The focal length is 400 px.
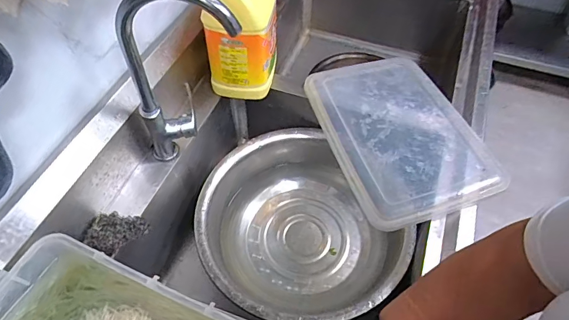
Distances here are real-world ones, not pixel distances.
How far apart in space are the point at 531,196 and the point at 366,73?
1346 mm

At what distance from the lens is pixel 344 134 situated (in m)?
0.852

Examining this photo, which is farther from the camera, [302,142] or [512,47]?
[512,47]

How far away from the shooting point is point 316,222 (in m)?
1.008

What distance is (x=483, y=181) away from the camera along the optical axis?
2.499 feet

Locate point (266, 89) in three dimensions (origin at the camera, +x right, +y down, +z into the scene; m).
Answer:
(-0.042, -0.166, 0.928)

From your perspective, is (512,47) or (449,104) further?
(512,47)

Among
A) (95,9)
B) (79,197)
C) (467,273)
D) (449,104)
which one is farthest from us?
(449,104)

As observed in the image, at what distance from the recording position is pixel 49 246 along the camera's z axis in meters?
0.546

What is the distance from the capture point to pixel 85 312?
50.7 cm

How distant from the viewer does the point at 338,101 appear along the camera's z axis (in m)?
0.912

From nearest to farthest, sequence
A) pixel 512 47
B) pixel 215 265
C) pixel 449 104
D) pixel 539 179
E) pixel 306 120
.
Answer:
1. pixel 215 265
2. pixel 449 104
3. pixel 306 120
4. pixel 539 179
5. pixel 512 47

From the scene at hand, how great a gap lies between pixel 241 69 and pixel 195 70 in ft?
0.582

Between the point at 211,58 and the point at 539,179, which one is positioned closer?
the point at 211,58

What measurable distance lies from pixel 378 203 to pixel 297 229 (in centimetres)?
29.8

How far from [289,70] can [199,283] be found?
2.497ft

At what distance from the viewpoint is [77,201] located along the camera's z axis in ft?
2.379

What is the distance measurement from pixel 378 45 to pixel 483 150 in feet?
2.591

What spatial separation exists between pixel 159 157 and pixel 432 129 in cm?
58.8

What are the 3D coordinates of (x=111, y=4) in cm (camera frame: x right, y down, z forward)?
(-28.6, -25.8, 66.4)

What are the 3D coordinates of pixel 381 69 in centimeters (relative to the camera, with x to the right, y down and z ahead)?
(24.3, -22.9, 99.1)

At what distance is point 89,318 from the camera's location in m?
0.495

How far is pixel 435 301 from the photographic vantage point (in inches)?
15.09
